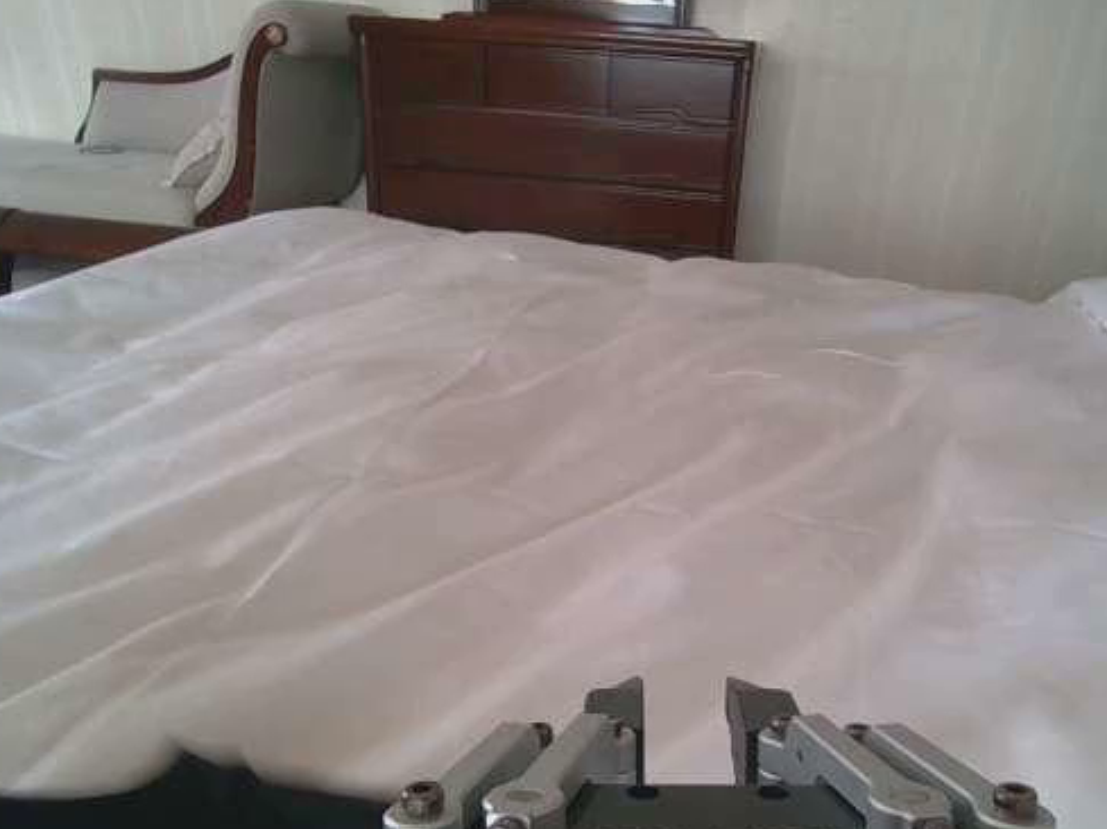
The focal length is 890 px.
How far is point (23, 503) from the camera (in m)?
0.517
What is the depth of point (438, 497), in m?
0.554
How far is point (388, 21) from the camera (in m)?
2.502
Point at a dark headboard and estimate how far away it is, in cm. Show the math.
Position in the image: (576, 130)
Opposite edges: (368, 114), (740, 148)
Size in pixels = sqrt((740 - 368)^2 + (148 - 114)^2) = 374 px
Physical size: about 110.9 cm
Depth = focal length * physical size / size in pixels = 890 * 110.9 / 374 = 263.9 cm
